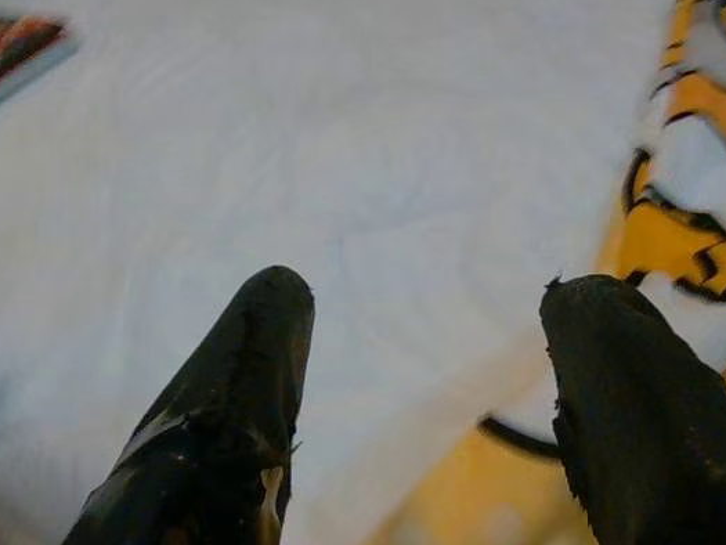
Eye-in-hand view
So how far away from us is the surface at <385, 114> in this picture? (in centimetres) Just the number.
37.3
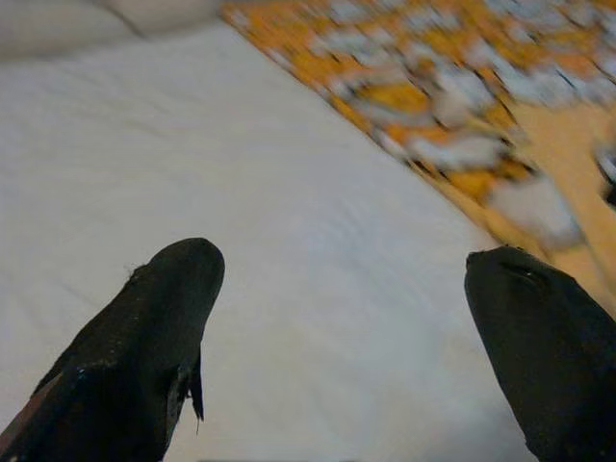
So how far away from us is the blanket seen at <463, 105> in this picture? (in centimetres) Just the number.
55.6
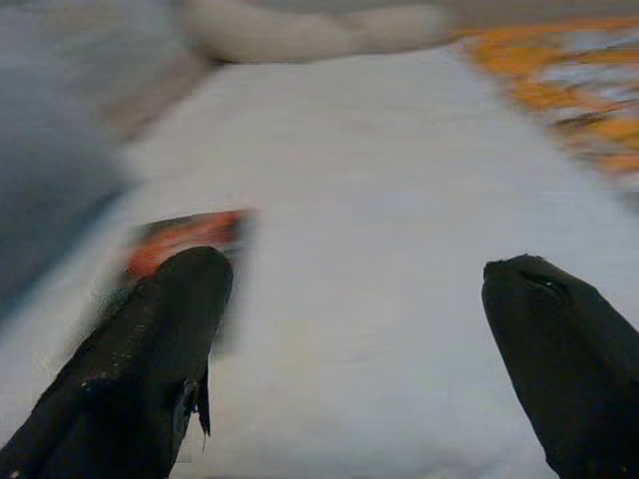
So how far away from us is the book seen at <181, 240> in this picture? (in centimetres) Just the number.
48.7
